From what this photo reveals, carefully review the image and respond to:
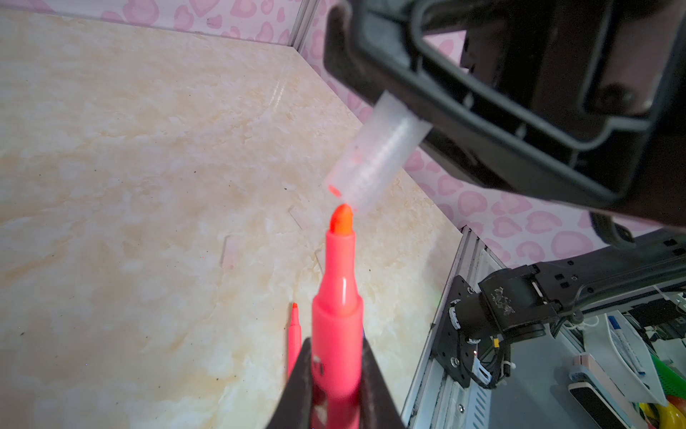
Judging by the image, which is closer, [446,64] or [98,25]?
[446,64]

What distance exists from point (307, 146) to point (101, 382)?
1.372ft

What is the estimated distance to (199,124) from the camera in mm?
379

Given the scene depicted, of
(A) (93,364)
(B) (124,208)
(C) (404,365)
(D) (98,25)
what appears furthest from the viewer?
(D) (98,25)

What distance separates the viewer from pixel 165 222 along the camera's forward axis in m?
0.276

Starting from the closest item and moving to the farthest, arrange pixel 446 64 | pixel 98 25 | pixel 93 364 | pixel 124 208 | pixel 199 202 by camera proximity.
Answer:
pixel 446 64 → pixel 93 364 → pixel 124 208 → pixel 199 202 → pixel 98 25

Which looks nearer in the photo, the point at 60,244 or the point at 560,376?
the point at 60,244

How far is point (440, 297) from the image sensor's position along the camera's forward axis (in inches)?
17.83

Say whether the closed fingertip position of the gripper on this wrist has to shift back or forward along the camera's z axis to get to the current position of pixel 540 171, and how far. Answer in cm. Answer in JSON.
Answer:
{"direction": "back", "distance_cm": 3.2}

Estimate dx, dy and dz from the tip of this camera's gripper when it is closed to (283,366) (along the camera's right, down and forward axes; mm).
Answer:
(-53, 104, 166)

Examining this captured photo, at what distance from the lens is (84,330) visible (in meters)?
0.199

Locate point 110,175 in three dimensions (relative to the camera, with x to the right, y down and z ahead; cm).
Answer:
(-25.3, -4.1, 27.3)

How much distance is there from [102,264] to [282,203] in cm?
21.4

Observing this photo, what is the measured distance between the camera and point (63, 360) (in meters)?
0.185

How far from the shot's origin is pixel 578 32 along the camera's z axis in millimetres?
62

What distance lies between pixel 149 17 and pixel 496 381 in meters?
0.873

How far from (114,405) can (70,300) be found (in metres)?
0.090

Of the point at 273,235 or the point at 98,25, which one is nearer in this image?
the point at 273,235

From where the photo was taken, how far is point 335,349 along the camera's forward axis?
0.066m

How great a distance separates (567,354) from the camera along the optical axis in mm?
561

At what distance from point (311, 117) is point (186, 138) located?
11.19 inches

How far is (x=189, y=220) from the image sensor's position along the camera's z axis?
0.953 feet

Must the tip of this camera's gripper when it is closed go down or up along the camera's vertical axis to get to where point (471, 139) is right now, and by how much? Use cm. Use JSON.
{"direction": "up", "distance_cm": 6.9}

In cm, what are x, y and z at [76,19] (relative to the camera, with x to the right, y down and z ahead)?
(-39.2, -27.7, 36.5)

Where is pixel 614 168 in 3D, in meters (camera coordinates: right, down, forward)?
(0.071, -0.011, 0.061)

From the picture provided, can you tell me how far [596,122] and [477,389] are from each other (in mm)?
449

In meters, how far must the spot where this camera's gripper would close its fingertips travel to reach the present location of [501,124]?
0.090
